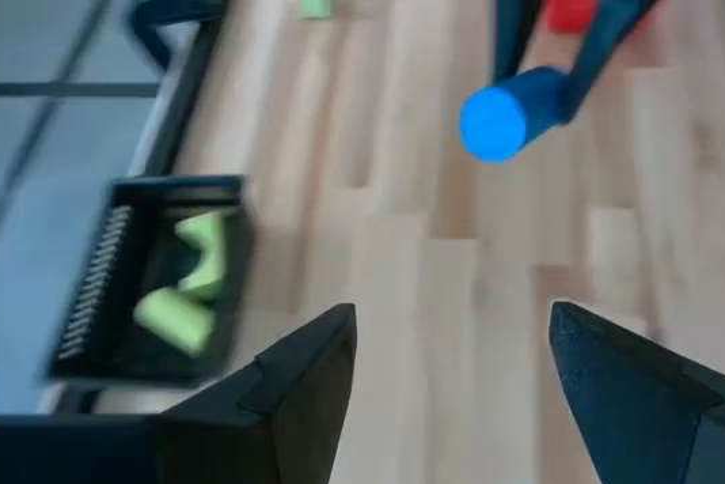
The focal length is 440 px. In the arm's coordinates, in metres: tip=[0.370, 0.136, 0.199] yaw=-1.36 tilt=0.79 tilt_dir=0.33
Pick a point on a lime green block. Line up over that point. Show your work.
Lime green block: pixel (179, 320)
Going straight down, the gripper lands at: (472, 407)
Offset right in the image ≈ -0.210 m
Offset up in the image ≈ 0.058 m
Image right, in the arm's axes = (cos(yaw), sin(yaw)) = (cos(-1.36), sin(-1.36)) = (0.209, -0.978)
Image up, in the arm's axes = (-sin(yaw), cos(yaw)) = (0.978, 0.209)
Move = offset right · image right + offset up · image up = -0.210 · (0.209, -0.978) + 0.058 · (0.978, 0.209) = (0.013, 0.218) m
New position = tip + move = (0.370, 0.136) + (0.013, 0.218) = (0.383, 0.354) m
Length of the move = √(0.013² + 0.218²) = 0.218 m
Lined up before moving (within 0.02 m)? 0.218 ≥ 0.02, so no
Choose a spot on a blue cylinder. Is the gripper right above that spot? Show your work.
Blue cylinder: pixel (512, 110)
Going straight down, the gripper lands at: (472, 407)
Offset right in the image ≈ 0.021 m
Offset up in the image ≈ 0.091 m
Image right, in the arm's axes = (cos(yaw), sin(yaw)) = (cos(-1.36), sin(-1.36)) = (0.209, -0.978)
Image up, in the arm's axes = (-sin(yaw), cos(yaw)) = (0.978, 0.209)
Move = offset right · image right + offset up · image up = 0.021 · (0.209, -0.978) + 0.091 · (0.978, 0.209) = (0.093, -0.002) m
New position = tip + move = (0.370, 0.136) + (0.093, -0.002) = (0.463, 0.134) m
Length of the move = √(0.093² + (-0.002)²) = 0.093 m
Lined up (within 0.02 m)? 0.093 ≥ 0.02, so no
